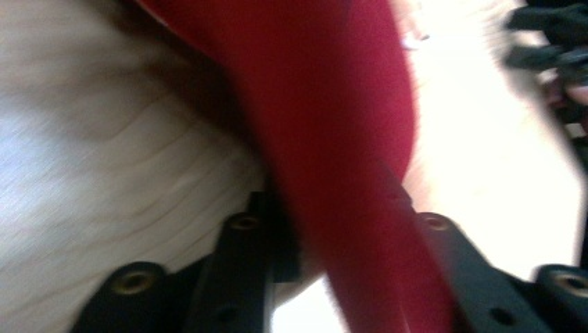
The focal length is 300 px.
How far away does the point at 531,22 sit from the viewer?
0.338m

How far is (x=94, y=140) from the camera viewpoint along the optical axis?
9.2 centimetres

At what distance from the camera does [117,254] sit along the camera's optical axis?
81mm

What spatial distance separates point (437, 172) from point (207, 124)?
0.150 metres

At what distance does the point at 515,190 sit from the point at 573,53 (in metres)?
0.162

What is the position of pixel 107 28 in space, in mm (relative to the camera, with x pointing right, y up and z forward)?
(-66, 49, 105)

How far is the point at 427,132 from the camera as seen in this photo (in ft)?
0.663

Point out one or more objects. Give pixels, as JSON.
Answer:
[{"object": "red brim", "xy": [347, 172]}]

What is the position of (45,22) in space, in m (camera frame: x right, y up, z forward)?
(-0.079, 0.046, 0.095)

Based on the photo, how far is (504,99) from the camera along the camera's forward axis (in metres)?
0.303

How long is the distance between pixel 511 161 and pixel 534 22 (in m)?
0.189

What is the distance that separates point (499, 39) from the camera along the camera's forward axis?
13.69 inches

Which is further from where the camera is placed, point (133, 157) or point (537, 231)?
point (537, 231)

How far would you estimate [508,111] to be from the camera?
0.981 feet

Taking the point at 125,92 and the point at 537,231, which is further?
the point at 537,231

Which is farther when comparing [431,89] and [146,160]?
[431,89]

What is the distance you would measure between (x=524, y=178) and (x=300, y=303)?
278mm

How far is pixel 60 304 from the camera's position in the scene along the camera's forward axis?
76 mm
